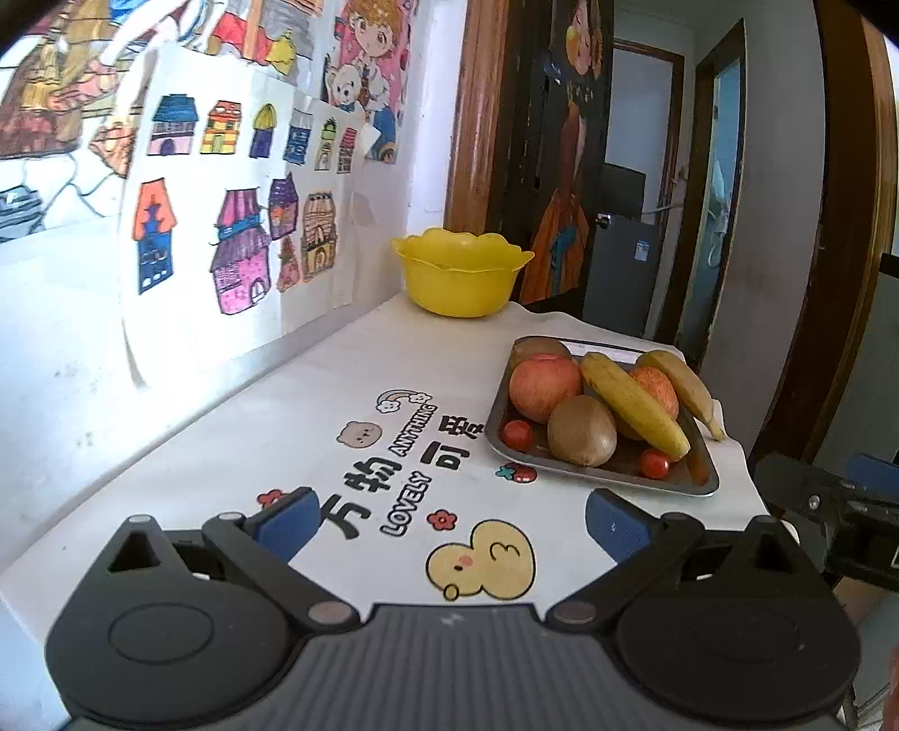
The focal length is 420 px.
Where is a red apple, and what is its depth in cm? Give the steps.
Location: (541, 382)
Edge pixels: (516, 408), (571, 360)
Span in the image = sqrt((571 - 516)**2 + (408 - 360)**2) = 73 px
Actual span ~ 6.7 cm
Distance from the camera = focal length * actual span / span in the image = 420 * 6.7 / 73 = 38.5 cm
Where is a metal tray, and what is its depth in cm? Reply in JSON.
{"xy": [694, 475], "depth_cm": 30.8}
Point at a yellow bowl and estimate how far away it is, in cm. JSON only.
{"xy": [457, 275], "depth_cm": 55.8}
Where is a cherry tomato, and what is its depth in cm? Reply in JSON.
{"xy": [653, 463], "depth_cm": 30.5}
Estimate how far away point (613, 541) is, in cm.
10.8
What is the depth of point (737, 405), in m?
1.233
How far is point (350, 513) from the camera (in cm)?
24.6
